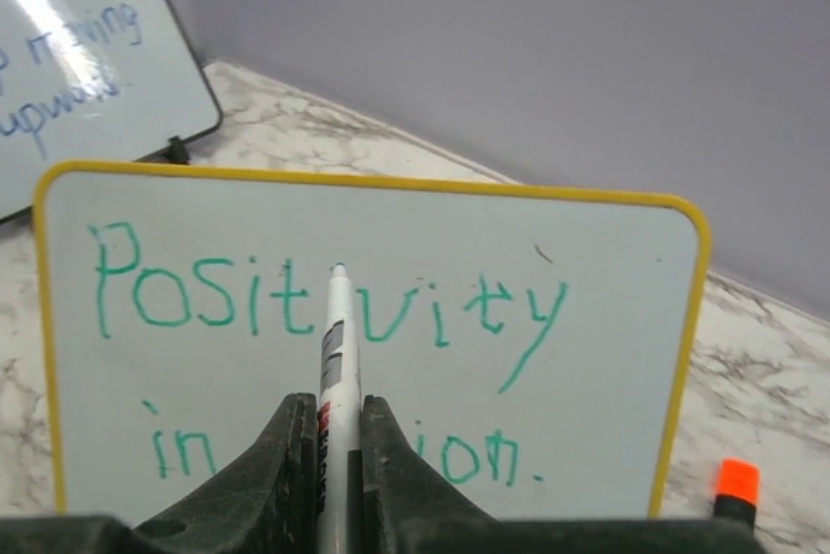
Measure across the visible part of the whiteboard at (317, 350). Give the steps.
Actual size ≈ 34.8 cm
Edge pixels: (45, 340), (686, 364)
Size in the image = √((686 - 45)² + (364 - 340)²) = 641 px
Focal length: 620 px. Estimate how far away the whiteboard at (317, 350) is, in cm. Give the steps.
Distance from the camera = focal length · actual size / size in the image = 620 · 34.8 / 641 = 33.7 cm
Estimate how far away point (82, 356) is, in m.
0.346
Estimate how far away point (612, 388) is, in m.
0.321
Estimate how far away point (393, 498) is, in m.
0.083
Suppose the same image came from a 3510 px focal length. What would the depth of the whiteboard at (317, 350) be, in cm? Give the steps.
Distance from the camera = focal length · actual size / size in the image = 3510 · 34.8 / 641 = 190.6 cm
